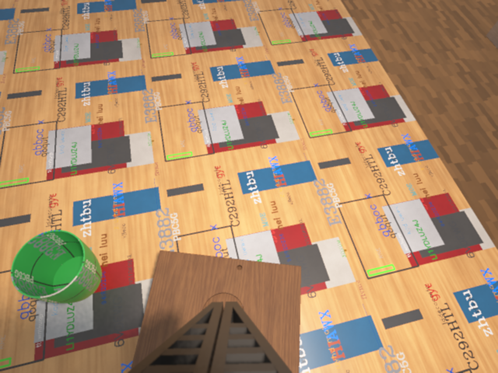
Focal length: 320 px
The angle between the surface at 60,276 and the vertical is 89°.
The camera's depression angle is 61°.
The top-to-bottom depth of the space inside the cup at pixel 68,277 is 66 millimetres.
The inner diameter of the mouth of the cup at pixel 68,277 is 63 millimetres.
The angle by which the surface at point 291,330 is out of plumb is 90°.
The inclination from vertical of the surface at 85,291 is 7°.
